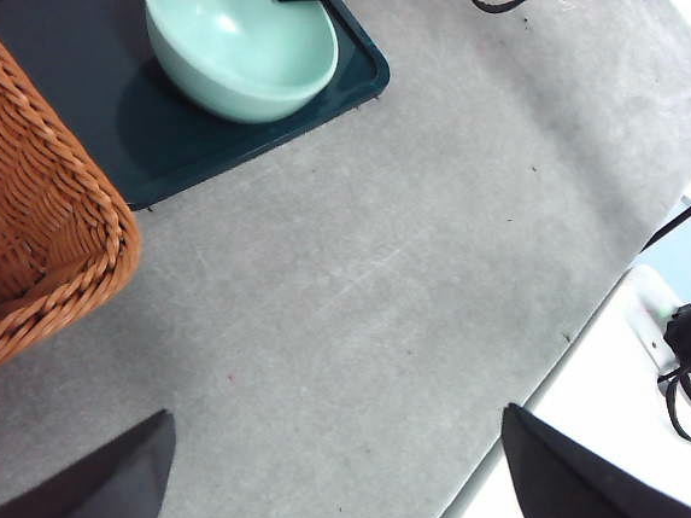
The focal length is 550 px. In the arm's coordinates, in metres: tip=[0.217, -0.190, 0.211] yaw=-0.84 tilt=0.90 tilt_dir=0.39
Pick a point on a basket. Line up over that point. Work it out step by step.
Basket: pixel (18, 231)
Going straight down, the gripper lands at: (198, 509)
Error right in the image ~ -0.109 m
Error up in the image ~ 0.126 m
Image right, in the arm's axes = (cos(yaw), sin(yaw)) = (cos(-0.84), sin(-0.84)) = (0.667, -0.745)
Image up, in the arm's axes = (-sin(yaw), cos(yaw)) = (0.745, 0.667)
Move = error right * image right + error up * image up = -0.109 * (0.667, -0.745) + 0.126 * (0.745, 0.667) = (0.021, 0.165) m
New position = tip + move = (0.217, -0.190) + (0.021, 0.165) = (0.238, -0.025) m
Length of the move = sqrt(0.021**2 + 0.165**2) = 0.166 m
Lined up already (within 0.02 m)? 0.166 >= 0.02, so no
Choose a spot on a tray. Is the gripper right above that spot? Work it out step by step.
Tray: pixel (68, 73)
Going straight down, the gripper lands at: (198, 509)
Error right in the image ~ -0.109 m
Error up in the image ~ 0.238 m
Image right, in the arm's axes = (cos(yaw), sin(yaw)) = (cos(-0.84), sin(-0.84)) = (0.667, -0.745)
Image up, in the arm's axes = (-sin(yaw), cos(yaw)) = (0.745, 0.667)
Move = error right * image right + error up * image up = -0.109 * (0.667, -0.745) + 0.238 * (0.745, 0.667) = (0.105, 0.240) m
New position = tip + move = (0.217, -0.190) + (0.105, 0.240) = (0.322, 0.050) m
Length of the move = sqrt(0.105**2 + 0.240**2) = 0.262 m
Lined up (within 0.02 m)? 0.262 >= 0.02, so no
